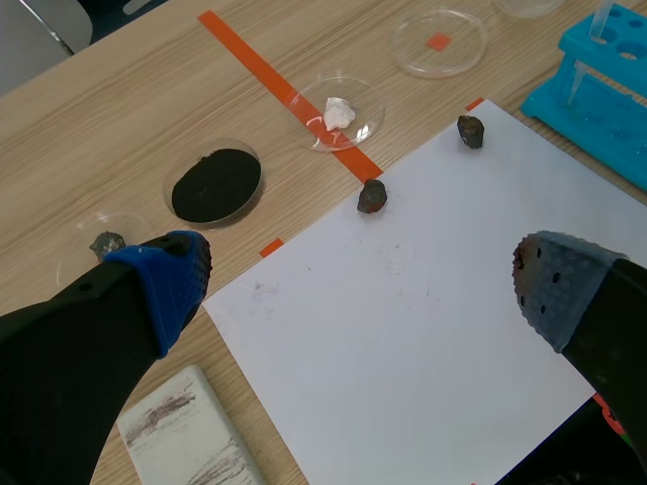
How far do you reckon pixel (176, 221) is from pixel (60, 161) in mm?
167mm
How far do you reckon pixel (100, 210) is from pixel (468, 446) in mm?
355mm
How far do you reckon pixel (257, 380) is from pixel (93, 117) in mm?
342mm
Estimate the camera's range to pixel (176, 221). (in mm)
343mm
